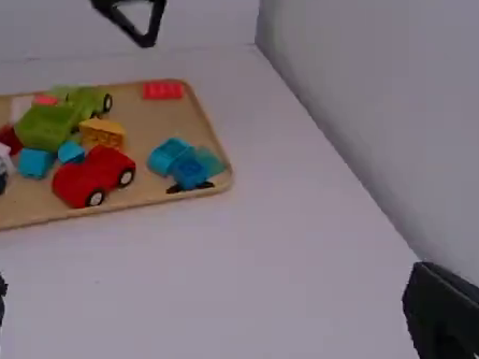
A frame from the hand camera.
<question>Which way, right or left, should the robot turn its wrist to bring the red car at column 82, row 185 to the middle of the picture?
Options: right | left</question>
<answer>left</answer>
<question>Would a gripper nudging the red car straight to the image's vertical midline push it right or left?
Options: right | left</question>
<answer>right</answer>
